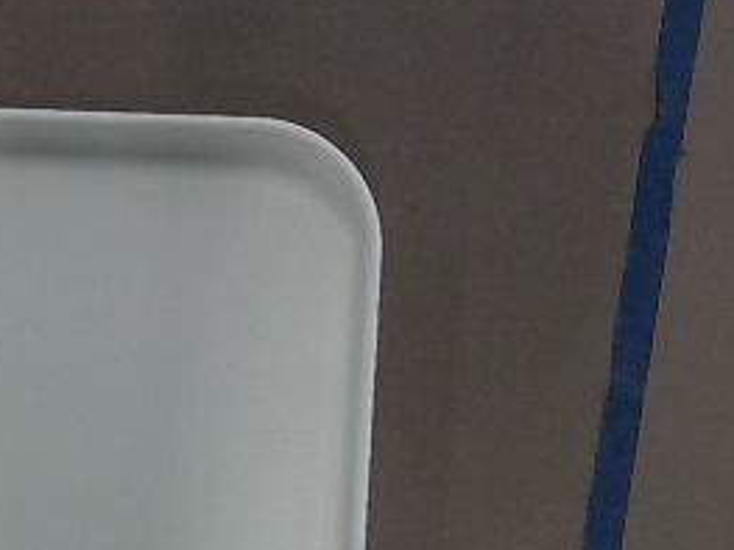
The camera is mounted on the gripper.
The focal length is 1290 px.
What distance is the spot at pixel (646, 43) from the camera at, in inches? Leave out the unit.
14

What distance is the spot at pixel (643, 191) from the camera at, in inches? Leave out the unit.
14

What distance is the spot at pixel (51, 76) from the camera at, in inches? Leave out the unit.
14

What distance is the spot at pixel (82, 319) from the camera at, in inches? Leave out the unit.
14

